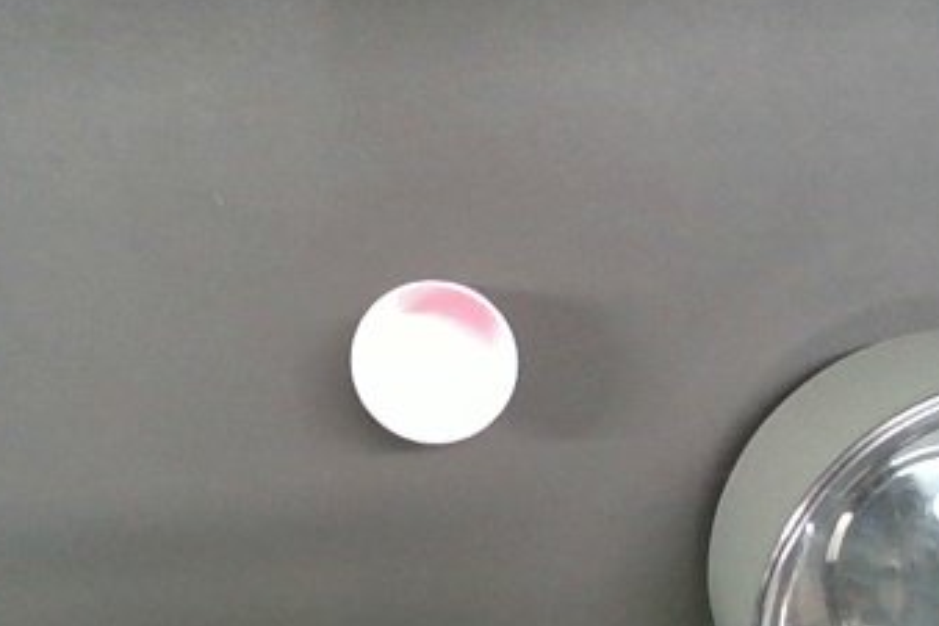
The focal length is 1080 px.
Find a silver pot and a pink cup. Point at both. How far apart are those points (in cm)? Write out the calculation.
Silver pot: pixel (785, 469), depth ≈ 49.7 cm
Pink cup: pixel (433, 364), depth ≈ 53.0 cm
Offset in the image plane ≈ 17.2 cm
Depth offset = 53.0 − 49.7 = 3.3 cm
Total distance = √(offset in the image plane² + depth offset²) = √(17.2² + 3.3²) = 17.5 cm
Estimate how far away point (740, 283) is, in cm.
56.6
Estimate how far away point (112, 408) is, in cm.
58.7
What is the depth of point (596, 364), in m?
0.58
